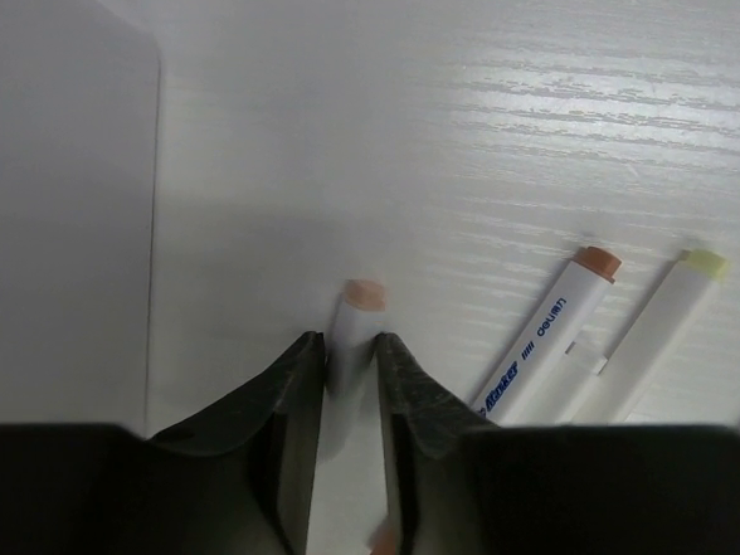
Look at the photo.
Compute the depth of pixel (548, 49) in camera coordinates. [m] 0.135 meters or so.
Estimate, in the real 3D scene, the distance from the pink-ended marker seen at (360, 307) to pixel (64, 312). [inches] Around 3.0 inches, point to point.
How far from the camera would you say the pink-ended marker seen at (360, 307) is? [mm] The camera is 148 millimeters from the pink-ended marker seen at (360, 307).
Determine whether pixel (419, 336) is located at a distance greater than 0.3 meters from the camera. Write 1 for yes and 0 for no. 0
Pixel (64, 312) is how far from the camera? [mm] Approximately 105 millimeters.
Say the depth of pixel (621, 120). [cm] The depth is 13.6 centimeters.
